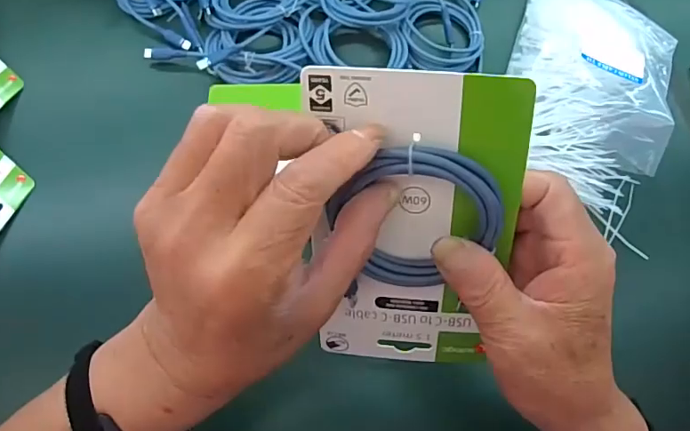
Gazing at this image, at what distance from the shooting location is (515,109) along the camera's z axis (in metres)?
0.217

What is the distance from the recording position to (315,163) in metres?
0.202

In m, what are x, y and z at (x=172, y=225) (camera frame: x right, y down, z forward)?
(-0.067, 0.005, 0.205)

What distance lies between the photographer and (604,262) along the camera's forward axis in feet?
0.748

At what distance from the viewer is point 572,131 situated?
0.432 m

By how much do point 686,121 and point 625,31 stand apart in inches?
4.40

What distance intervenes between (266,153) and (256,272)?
4.5cm

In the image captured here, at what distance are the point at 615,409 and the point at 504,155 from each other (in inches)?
5.83

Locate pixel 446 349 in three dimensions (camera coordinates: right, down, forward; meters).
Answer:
(0.059, 0.080, 0.311)

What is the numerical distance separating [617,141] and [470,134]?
0.275 m

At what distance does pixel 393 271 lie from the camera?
0.262 m

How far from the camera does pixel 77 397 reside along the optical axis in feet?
0.819

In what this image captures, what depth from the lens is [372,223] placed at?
236 millimetres

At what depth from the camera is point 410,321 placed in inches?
11.80

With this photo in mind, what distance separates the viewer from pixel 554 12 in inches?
18.01

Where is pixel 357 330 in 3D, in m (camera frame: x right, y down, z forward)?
(0.007, 0.067, 0.312)
